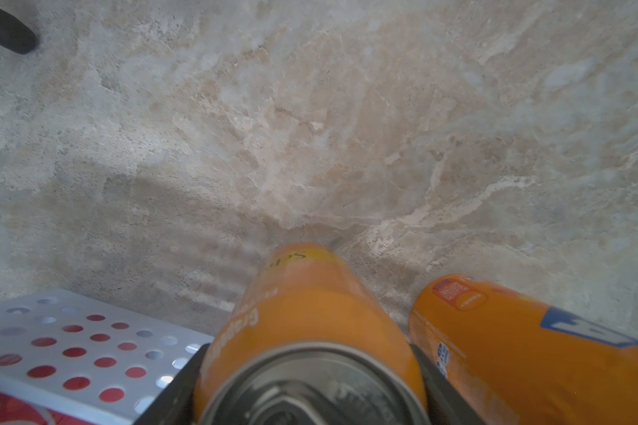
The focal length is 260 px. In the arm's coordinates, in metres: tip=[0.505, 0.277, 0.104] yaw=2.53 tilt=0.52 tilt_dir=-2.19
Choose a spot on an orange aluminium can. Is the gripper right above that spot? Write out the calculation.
Orange aluminium can: at (538, 366)
Where the gripper would land: (307, 296)
Gap right in the picture: about 0.077 m
Gap up in the picture: about 0.002 m
Picture right, in the arm's axes = (cos(yaw), sin(yaw)) = (cos(2.53), sin(2.53)) = (-0.819, 0.574)
Picture up, in the arm's axes = (-sin(yaw), cos(yaw)) = (-0.574, -0.819)
Move = gap right * picture right + gap up * picture up = 0.077 * (-0.819, 0.574) + 0.002 * (-0.574, -0.819) = (-0.064, 0.043) m
New position = tip + move = (0.505, 0.277) + (-0.064, 0.043) = (0.441, 0.320) m
Distance to move = sqrt((-0.064)^2 + 0.043^2) = 0.077 m
Lined up (within 0.02 m)? 0.077 >= 0.02, so no
